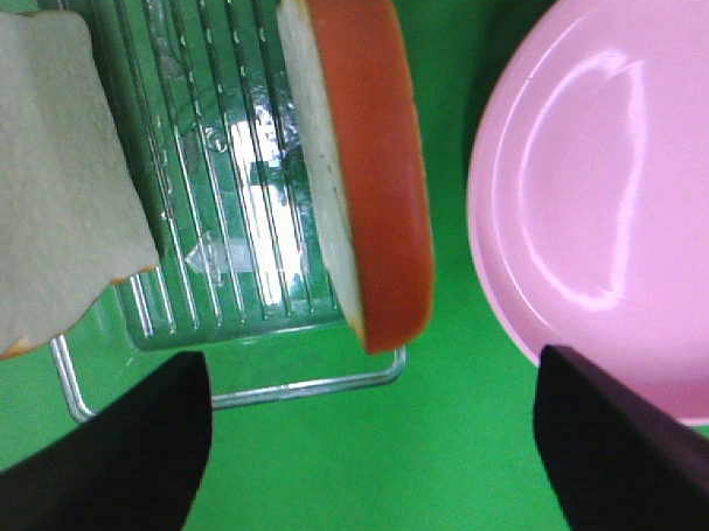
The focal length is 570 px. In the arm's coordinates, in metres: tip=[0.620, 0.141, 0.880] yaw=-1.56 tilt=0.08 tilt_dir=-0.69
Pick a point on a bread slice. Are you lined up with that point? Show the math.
Bread slice: at (74, 228)
Spot straight below the gripper: (366, 348)
Offset right in the image ≈ -0.096 m
Offset up in the image ≈ 0.008 m
Image right, in the arm's axes = (cos(yaw), sin(yaw)) = (cos(-1.56), sin(-1.56)) = (0.011, -1.000)
Image up, in the arm's axes = (-sin(yaw), cos(yaw)) = (1.000, 0.011)
Move = offset right · image right + offset up · image up = -0.096 · (0.011, -1.000) + 0.008 · (1.000, 0.011) = (0.007, 0.096) m
Target = tip + move = (0.620, 0.141) + (0.007, 0.096) = (0.627, 0.237) m
Length of the move = √(0.007² + 0.096²) = 0.096 m
Lined up (within 0.02 m)? 0.096 ≥ 0.02, so no
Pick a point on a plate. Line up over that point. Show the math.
Plate: at (609, 188)
Spot straight below the gripper: (366, 348)
Offset right in the image ≈ 0.116 m
Offset up in the image ≈ 0.013 m
Image right, in the arm's axes = (cos(yaw), sin(yaw)) = (cos(-1.56), sin(-1.56)) = (0.011, -1.000)
Image up, in the arm's axes = (-sin(yaw), cos(yaw)) = (1.000, 0.011)
Move = offset right · image right + offset up · image up = 0.116 · (0.011, -1.000) + 0.013 · (1.000, 0.011) = (0.014, -0.116) m
Target = tip + move = (0.620, 0.141) + (0.014, -0.116) = (0.634, 0.025) m
Length of the move = √(0.014² + (-0.116)²) = 0.117 m
Lined up already (within 0.02 m)? 0.117 ≥ 0.02, so no
